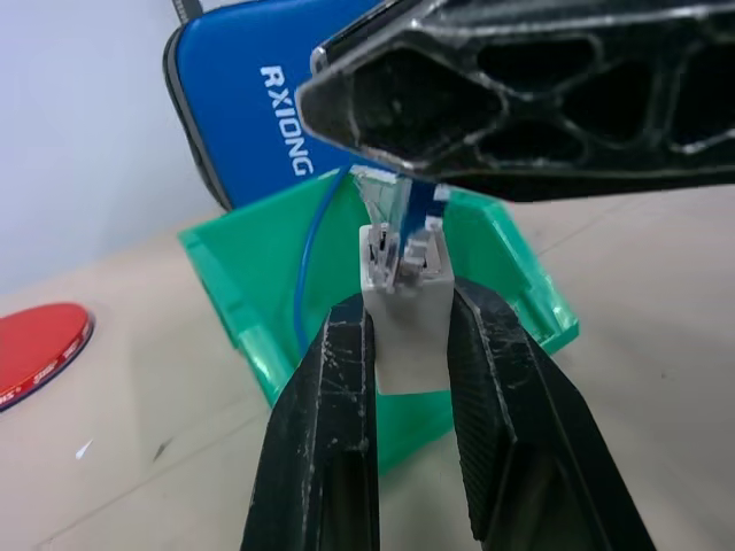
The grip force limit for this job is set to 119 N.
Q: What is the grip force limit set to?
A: The grip force limit is set to 119 N.
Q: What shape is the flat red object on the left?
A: It looks round, like a disc, though part of it is out of view.
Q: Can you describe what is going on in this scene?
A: Dark gripper fingers are holding a small white block-like part with a clear piece and a blue piece at its top. Behind it is an open green container, with a blue zippered case beyond it. A flat red object lies on the pale surface to the left.
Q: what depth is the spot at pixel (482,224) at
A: 7.3 in
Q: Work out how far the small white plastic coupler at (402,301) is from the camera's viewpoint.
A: 3.3 in
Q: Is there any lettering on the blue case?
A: Yes, the blue case has white lettering on it.
